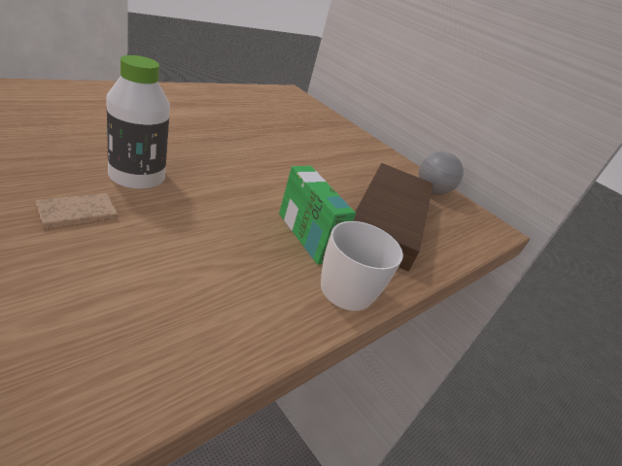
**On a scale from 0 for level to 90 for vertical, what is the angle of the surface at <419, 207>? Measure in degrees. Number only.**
0

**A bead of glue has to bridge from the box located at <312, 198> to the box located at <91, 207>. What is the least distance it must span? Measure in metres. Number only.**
0.147

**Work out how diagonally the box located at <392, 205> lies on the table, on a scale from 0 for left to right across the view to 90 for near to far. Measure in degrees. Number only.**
71

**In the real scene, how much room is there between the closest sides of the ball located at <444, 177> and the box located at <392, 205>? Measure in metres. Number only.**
0.009

